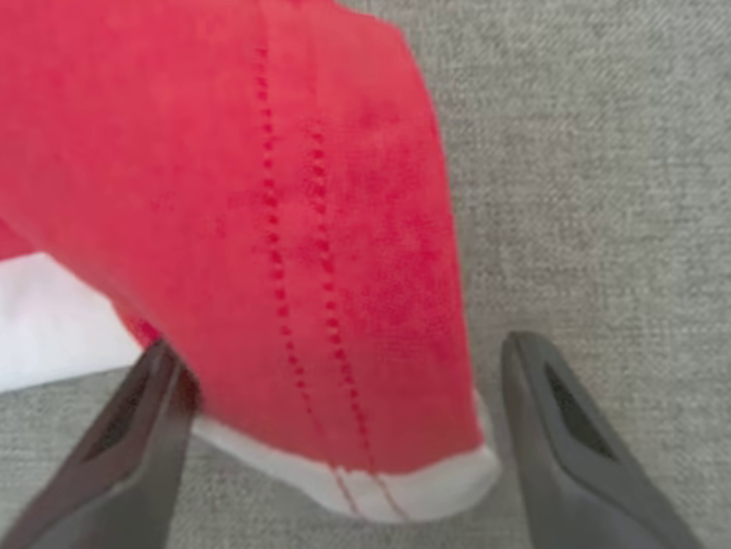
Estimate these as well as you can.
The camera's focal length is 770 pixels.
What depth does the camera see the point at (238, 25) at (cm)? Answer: Roughly 8.0cm from the viewpoint.
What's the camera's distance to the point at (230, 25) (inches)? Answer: The camera is 3.1in from the point at (230, 25).
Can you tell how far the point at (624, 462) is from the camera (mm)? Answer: Close to 81mm.
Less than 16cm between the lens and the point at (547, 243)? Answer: Yes.
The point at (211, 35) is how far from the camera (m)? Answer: It's 0.080m away.
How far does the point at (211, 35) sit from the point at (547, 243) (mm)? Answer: Just about 53mm.
